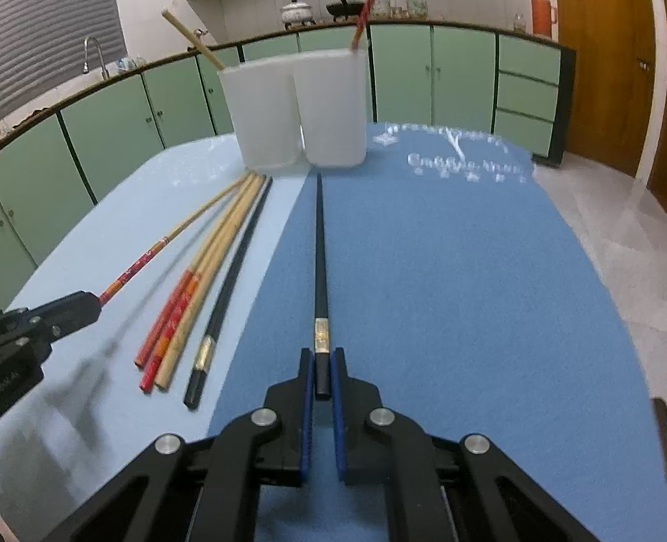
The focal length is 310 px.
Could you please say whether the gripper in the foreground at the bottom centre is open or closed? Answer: Closed around a chopstick.
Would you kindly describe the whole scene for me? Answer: A black gripper holds a dark chopstick with a gold band over a table covered in blue and pale blue, while several wooden, red and black chopsticks lie to the left. A white two-part container with a couple of sticks in it stands at the far side of the table. Behind it are green kitchen cabinets, a counter with a faucet, and a brown wooden door.
what is distance of the point at x=505, y=442 to the camera
Use mm. Answer: 104
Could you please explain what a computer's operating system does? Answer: It manages the computer's hardware and lets other programs run.
please estimate depth for the point at x=140, y=293
Use mm. Answer: 196
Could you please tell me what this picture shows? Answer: A black gripper is holding a dark chopstick above a blue and pale tabletop, with more chopsticks and a white holder nearby in a kitchen.
